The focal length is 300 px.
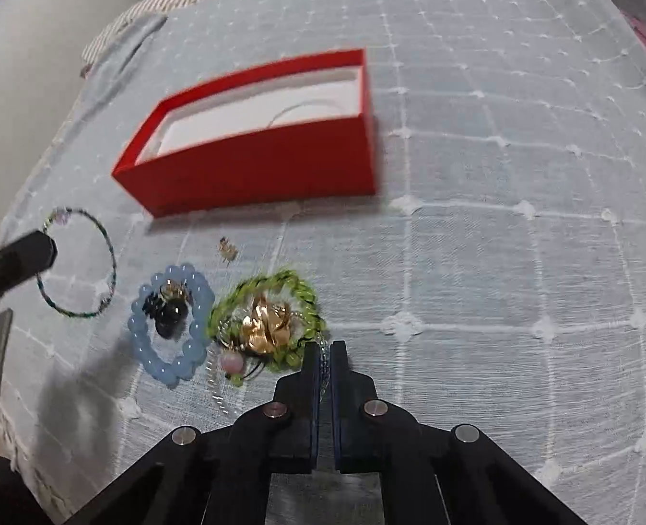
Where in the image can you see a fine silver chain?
[324, 368]

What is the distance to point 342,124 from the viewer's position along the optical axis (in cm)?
12.9

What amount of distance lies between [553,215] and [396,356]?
0.412ft

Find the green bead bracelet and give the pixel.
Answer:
[265,318]

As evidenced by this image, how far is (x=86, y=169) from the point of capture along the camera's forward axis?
344mm

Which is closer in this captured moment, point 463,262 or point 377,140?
point 463,262

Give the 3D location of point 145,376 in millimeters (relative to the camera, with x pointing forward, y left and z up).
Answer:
(143, 107, -66)

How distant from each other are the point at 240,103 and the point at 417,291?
182 mm

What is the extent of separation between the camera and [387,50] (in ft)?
0.947

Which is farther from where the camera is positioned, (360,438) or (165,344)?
(165,344)

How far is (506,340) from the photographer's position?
0.110m

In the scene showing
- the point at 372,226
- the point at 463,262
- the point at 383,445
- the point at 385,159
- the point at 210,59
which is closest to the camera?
the point at 383,445

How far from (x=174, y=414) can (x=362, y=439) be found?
0.375 feet

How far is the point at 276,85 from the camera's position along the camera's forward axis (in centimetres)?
19.1

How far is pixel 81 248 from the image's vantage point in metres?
0.229

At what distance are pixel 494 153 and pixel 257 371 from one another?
200mm

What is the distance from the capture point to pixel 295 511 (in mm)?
92

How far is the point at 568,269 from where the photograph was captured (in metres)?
0.115

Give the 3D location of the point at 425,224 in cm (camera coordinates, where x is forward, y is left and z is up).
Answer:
(15.0, -5.5, 2.1)
